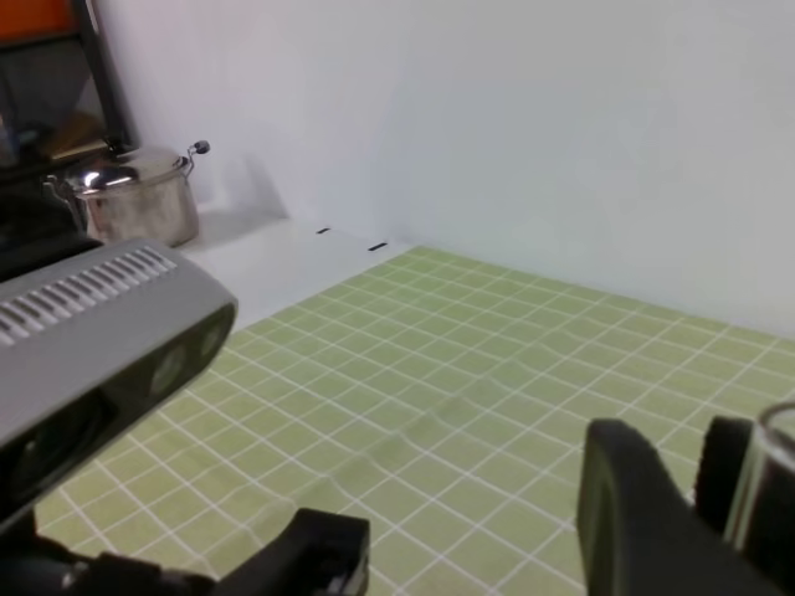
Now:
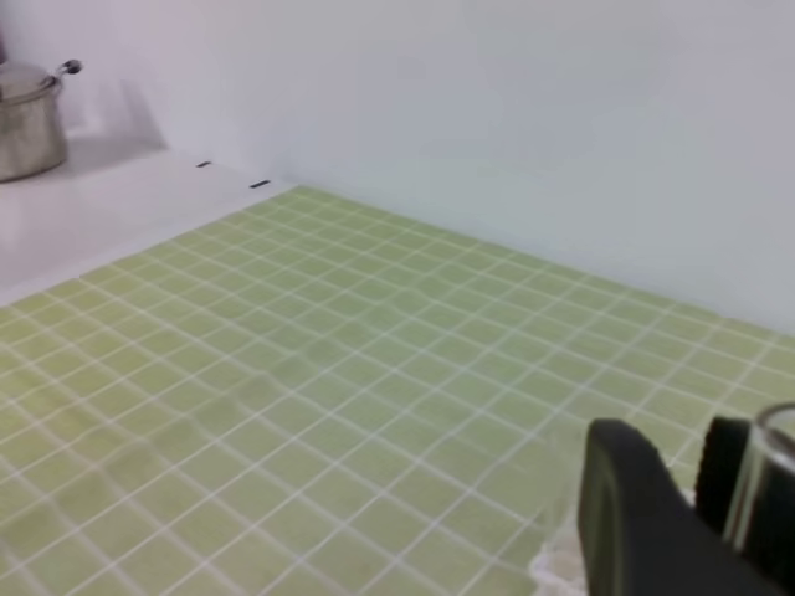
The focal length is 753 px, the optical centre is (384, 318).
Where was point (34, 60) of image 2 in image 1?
[166, 143]
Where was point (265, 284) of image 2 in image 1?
[391, 344]
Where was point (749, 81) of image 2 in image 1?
out of view
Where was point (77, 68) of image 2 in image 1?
[205, 149]
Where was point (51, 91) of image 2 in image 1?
[183, 170]
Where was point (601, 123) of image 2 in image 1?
[735, 169]
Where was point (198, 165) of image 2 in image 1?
[317, 232]
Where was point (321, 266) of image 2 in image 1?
[444, 324]
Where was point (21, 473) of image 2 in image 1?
[174, 533]
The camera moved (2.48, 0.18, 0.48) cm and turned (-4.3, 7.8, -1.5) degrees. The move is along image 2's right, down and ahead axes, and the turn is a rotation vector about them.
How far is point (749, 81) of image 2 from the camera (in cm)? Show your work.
In image 1: out of view, so can't triangulate
Depth ≈ 63.5 cm
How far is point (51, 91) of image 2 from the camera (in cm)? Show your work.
In image 1: (183, 170)
Lens distortion: small
With the camera's turn undone = (183, 170) rotated by (4.3, -7.8, 1.5) degrees = (68, 95)
Shift in x = 68 − 51 = 17 px
Pixels from centre = 68 − 384 = -316 px
Depth = (focal length × move right − pixels from centre × move ahead) ÷ shift = (753 × 2.48 − (-316) × 0.48) ÷ 17 = (1867.44 − (-151.68)) ÷ 17 = 2019.12 ÷ 17 = 118.8 cm
